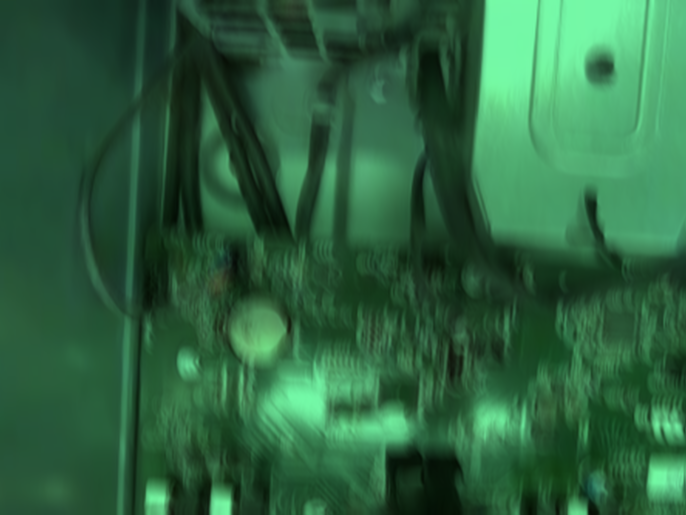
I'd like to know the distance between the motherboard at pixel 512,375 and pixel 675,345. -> 0.058 m
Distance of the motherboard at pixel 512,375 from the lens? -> 0.209 m
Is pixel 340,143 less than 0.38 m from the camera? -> Yes
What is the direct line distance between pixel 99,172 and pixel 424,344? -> 0.115 m
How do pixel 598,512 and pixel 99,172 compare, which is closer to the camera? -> Pixel 99,172
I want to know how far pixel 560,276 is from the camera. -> 0.205 m
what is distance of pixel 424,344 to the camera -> 0.210 m
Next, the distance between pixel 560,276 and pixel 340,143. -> 0.090 m
